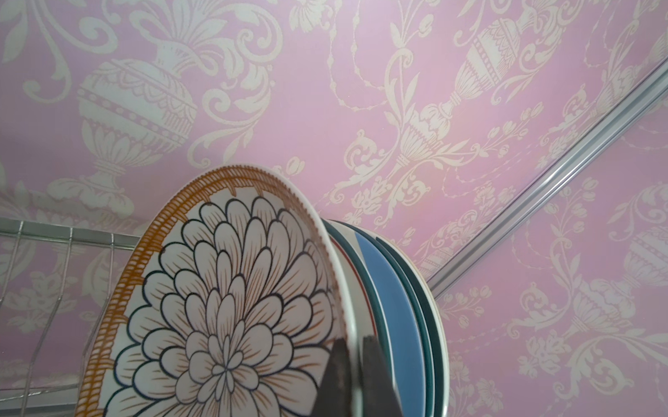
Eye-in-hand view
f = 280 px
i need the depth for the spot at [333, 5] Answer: Approximately 25.3 centimeters.
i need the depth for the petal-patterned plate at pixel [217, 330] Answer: Approximately 18.5 centimeters.
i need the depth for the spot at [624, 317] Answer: Approximately 42.7 centimeters.
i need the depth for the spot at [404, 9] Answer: Approximately 27.3 centimeters.
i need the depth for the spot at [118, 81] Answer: Approximately 24.0 centimeters.
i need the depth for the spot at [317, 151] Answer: Approximately 34.2 centimeters.
